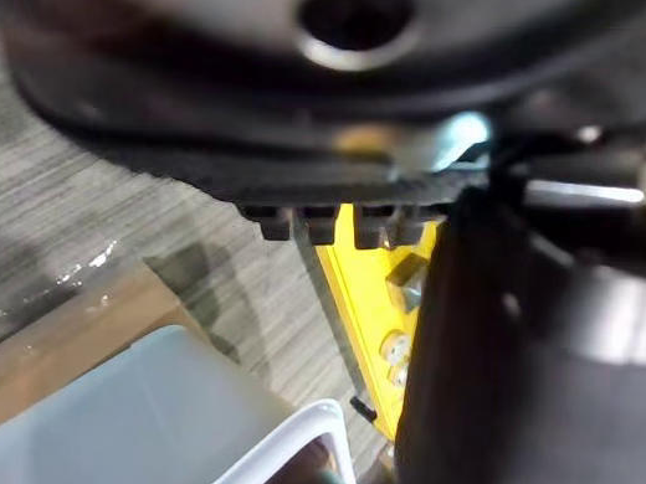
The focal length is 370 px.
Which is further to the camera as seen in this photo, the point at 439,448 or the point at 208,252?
the point at 208,252

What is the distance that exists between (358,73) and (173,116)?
2.3cm

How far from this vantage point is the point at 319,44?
4.3 cm

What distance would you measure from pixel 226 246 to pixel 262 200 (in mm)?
865

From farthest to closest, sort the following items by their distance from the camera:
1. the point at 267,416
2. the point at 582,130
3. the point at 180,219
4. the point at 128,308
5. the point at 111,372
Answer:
the point at 180,219
the point at 128,308
the point at 111,372
the point at 267,416
the point at 582,130

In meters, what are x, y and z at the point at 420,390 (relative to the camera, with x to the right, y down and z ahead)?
(0.016, 0.025, 0.059)

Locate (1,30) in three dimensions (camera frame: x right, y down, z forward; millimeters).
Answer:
(-37, -24, 46)

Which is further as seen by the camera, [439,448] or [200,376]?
[200,376]

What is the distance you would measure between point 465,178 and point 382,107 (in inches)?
0.72

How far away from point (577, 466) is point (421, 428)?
0.076 ft

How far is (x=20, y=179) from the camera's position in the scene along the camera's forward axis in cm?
62.2

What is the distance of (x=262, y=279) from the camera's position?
1037 mm

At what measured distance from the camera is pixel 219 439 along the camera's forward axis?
345mm

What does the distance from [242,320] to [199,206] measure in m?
0.372

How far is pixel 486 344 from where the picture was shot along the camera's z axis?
4.6cm

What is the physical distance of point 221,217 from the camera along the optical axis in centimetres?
87.7

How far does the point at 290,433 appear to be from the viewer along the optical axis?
326 millimetres

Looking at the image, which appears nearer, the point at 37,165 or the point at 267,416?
the point at 267,416

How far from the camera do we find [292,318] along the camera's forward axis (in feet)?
3.889

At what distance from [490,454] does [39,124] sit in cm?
75.9

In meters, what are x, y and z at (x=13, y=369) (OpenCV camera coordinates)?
(-0.431, 0.178, 0.533)

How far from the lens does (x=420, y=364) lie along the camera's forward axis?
61 millimetres

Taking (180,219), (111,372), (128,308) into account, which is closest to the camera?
(111,372)
